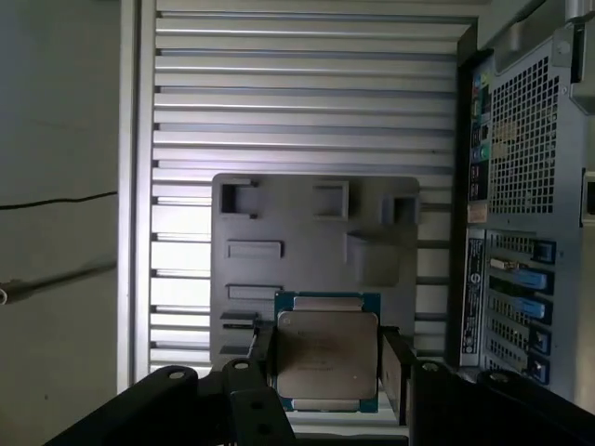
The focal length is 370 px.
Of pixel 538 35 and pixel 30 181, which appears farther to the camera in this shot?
pixel 30 181

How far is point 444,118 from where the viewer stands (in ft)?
1.268

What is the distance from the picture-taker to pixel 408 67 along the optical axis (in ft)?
1.264

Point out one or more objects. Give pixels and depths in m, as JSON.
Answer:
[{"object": "cpu", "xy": [327, 353], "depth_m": 0.156}]

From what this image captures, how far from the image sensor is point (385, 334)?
0.149 meters

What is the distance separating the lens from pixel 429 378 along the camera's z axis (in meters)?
0.106

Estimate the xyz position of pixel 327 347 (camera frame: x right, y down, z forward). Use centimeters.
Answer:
(1.3, 5.1, 15.6)

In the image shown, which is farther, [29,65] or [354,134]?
[29,65]

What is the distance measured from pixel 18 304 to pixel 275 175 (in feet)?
4.321

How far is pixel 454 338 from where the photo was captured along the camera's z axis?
38.3 cm

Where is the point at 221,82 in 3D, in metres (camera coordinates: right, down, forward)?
(-0.082, -0.155, 0.391)

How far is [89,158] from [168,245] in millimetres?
1026

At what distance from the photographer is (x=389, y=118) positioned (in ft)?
1.274

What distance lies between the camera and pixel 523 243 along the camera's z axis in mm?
281

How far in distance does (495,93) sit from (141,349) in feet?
1.437

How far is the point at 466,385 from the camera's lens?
11.1cm

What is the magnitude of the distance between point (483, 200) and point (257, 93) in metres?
0.251

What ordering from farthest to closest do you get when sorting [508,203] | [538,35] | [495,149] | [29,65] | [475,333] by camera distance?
[29,65], [475,333], [495,149], [508,203], [538,35]
